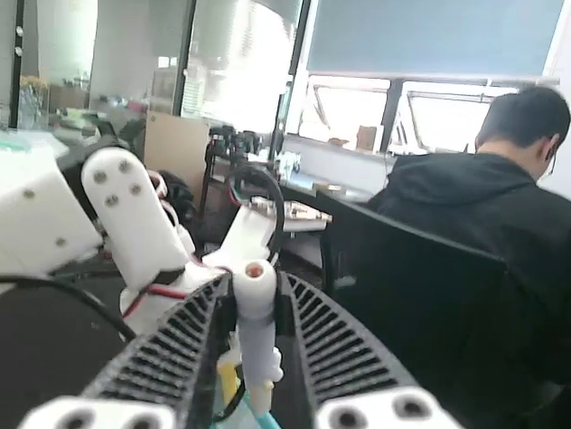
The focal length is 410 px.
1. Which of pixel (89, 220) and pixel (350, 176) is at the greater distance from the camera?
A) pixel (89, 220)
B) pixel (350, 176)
B
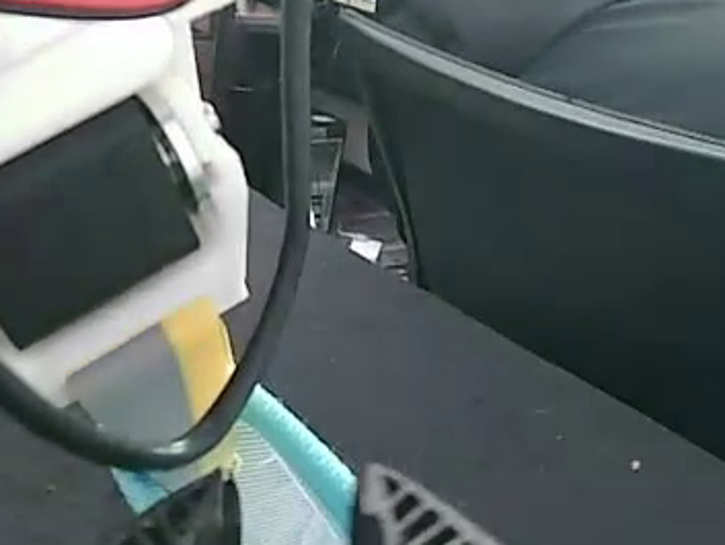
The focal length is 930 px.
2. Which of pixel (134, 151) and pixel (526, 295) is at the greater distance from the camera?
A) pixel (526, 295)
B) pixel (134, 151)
A
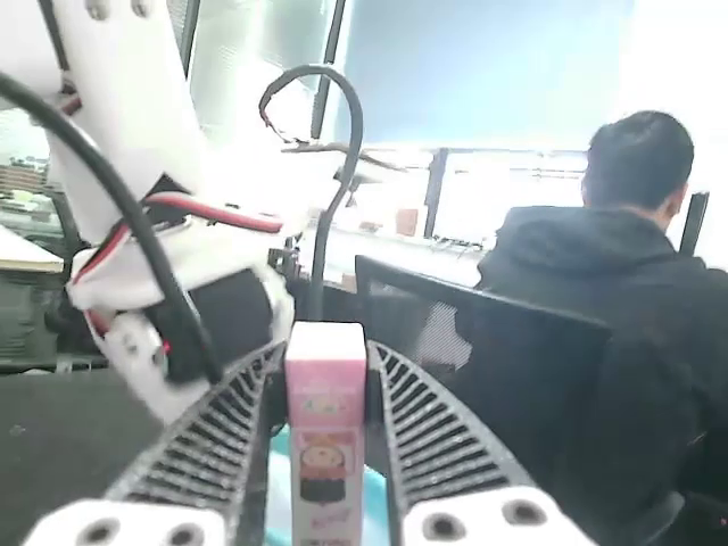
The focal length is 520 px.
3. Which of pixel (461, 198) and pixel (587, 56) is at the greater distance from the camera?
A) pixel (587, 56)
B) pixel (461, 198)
B
